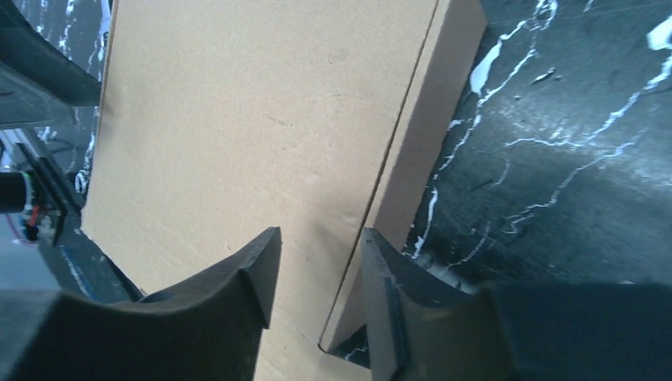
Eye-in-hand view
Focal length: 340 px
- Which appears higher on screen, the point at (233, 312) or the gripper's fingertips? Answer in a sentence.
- In the 2D image, the gripper's fingertips appear higher than the point at (233, 312).
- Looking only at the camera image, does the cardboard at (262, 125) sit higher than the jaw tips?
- Yes.
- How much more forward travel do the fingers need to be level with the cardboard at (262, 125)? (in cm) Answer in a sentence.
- Ignoring sideways offset, the cardboard at (262, 125) is ahead of the fingertips along the gripper's axis by 6.6 centimetres.
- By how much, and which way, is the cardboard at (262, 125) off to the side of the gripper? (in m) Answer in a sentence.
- In the left-right direction, the cardboard at (262, 125) is displaced from the claw by 0.031 metres to the left.
